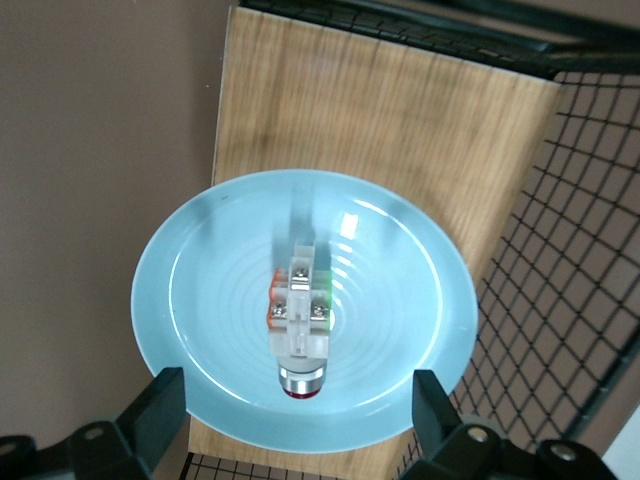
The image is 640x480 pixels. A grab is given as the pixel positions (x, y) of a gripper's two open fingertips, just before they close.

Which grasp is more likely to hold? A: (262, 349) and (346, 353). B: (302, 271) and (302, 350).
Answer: A

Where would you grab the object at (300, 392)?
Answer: [[255, 310], [348, 315]]

